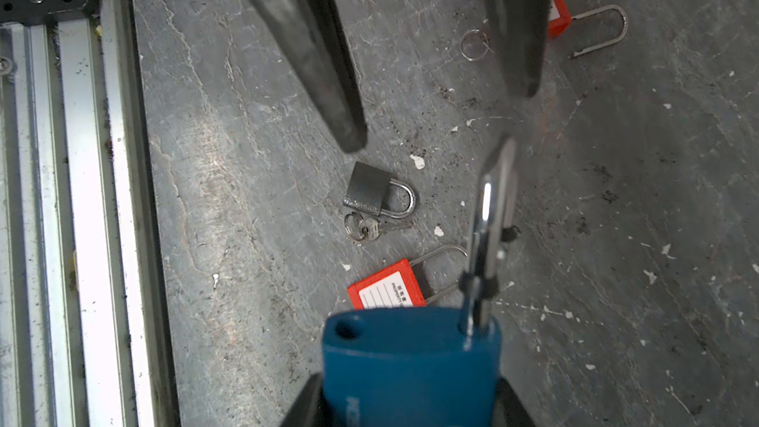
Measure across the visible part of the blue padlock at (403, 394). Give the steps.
Actual span ≈ 3.6 cm
Edge pixels: (323, 395), (494, 393)
Span in pixels = √((494 - 323)² + (395 - 393)²) = 171 px
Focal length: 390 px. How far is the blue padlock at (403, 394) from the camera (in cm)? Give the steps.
Depth = focal length × actual span / span in pixels = 390 × 3.6 / 171 = 8.2 cm
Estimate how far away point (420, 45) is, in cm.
31.2
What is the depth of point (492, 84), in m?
0.31
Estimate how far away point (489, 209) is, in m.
0.08
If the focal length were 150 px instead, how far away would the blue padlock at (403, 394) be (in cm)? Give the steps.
Depth = focal length × actual span / span in pixels = 150 × 3.6 / 171 = 3.2 cm
